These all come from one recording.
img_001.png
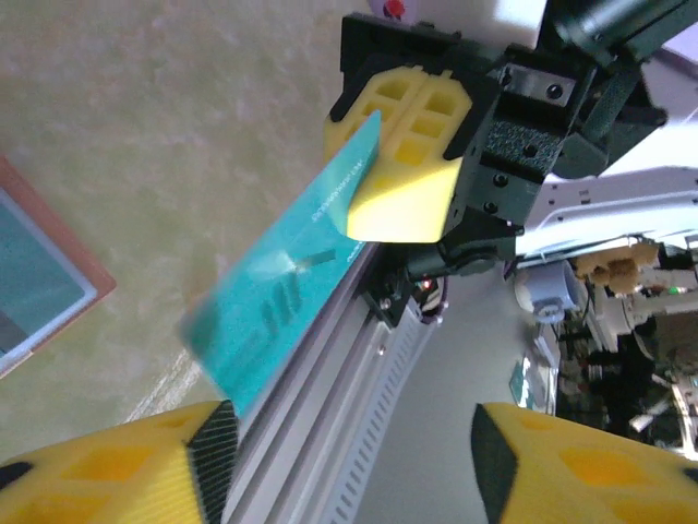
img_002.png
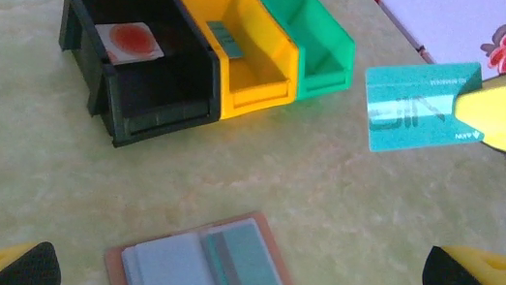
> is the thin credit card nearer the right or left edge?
right
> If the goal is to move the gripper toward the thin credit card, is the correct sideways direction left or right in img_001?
left
